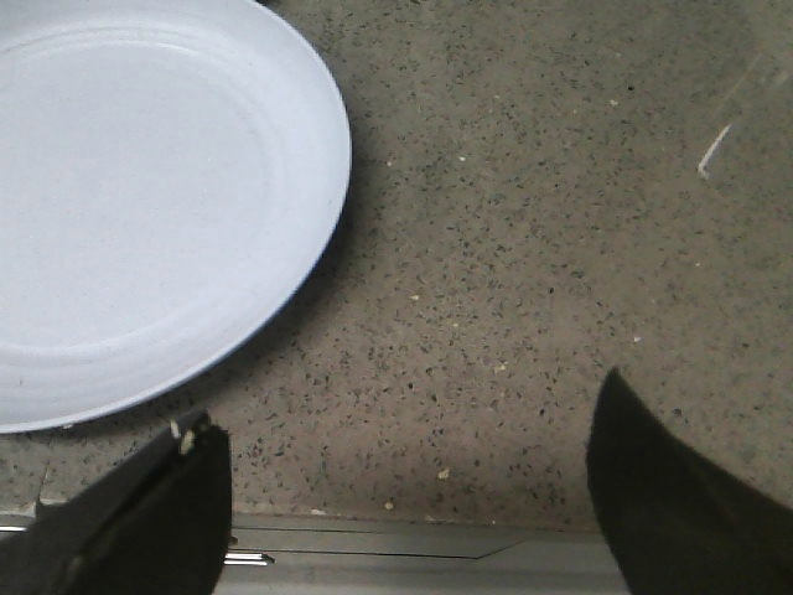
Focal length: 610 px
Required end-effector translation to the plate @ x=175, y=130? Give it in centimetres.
10.7 cm left, 3.6 cm up and 19.8 cm forward

